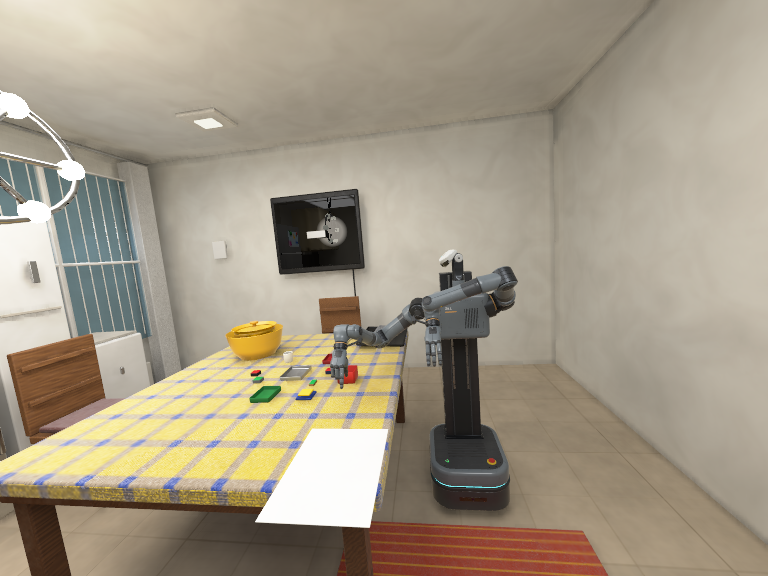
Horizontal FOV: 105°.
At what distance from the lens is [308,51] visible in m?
1.924

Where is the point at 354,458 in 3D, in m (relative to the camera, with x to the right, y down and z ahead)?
(-0.096, 0.555, 0.964)

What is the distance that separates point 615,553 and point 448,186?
3059 millimetres

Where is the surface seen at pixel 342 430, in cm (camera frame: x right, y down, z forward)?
(-15.8, 54.1, 112.4)

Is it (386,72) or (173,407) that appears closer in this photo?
(173,407)

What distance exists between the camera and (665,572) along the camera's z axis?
124.0 centimetres

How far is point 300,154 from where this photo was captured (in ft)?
11.341

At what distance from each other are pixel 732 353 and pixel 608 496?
3.143 feet

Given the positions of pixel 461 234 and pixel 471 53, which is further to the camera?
pixel 461 234

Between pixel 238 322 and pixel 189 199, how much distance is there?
5.424 ft

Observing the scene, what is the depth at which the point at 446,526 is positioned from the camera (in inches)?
59.14

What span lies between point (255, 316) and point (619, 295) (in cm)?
376.8

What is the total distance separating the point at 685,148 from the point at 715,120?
17.9 centimetres

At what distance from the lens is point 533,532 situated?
1.436 meters

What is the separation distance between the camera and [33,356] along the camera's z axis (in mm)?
1831

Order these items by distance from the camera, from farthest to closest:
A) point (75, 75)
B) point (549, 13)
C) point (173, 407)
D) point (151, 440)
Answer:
1. point (75, 75)
2. point (549, 13)
3. point (173, 407)
4. point (151, 440)

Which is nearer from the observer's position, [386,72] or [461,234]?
[386,72]

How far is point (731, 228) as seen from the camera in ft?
4.529

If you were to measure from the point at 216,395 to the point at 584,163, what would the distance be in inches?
127.19

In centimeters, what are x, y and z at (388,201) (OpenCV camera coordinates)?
(5.2, -99.3, 339.8)

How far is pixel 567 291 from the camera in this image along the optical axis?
3.007 m

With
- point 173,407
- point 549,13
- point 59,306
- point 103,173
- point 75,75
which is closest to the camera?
point 173,407

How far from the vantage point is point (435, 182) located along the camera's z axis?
10.848ft
